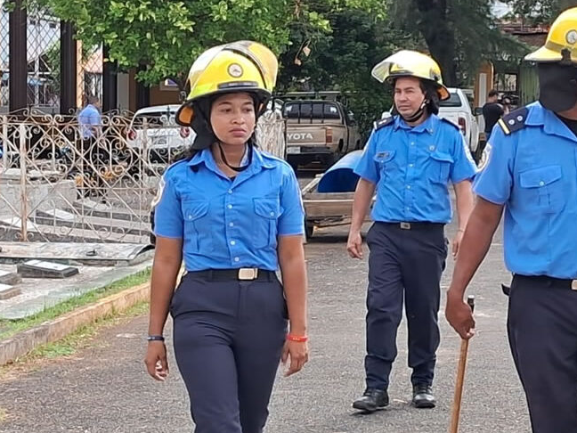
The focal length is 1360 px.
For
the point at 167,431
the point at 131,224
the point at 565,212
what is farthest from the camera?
the point at 131,224

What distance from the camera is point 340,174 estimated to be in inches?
371

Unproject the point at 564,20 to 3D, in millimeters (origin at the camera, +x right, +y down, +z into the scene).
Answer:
(960, -679, 4717)

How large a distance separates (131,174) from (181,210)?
34.3 feet

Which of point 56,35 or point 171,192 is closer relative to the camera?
point 171,192

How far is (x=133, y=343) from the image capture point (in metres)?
9.94

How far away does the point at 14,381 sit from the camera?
8461 mm

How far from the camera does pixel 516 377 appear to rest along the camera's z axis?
850 cm

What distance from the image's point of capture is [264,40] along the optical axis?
51.5 feet

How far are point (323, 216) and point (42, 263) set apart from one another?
508 centimetres

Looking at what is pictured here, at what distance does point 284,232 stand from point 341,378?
12.3ft

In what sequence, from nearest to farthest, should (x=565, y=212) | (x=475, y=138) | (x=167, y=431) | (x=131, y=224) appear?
(x=565, y=212) → (x=167, y=431) → (x=131, y=224) → (x=475, y=138)

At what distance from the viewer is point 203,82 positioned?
478 centimetres

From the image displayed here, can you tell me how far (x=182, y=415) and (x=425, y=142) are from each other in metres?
2.01

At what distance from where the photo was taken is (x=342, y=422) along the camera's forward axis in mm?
7256

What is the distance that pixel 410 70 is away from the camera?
7.42 meters

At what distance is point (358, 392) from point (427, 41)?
25.9m

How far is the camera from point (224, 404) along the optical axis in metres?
4.67

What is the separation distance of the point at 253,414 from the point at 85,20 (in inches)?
436

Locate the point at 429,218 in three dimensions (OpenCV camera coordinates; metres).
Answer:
(0.77, 0.01, 7.41)

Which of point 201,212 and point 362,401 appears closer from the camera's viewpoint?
point 201,212

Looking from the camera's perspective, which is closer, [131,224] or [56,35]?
[131,224]

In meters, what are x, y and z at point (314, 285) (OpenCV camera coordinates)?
(0.26, 0.68, 13.40)
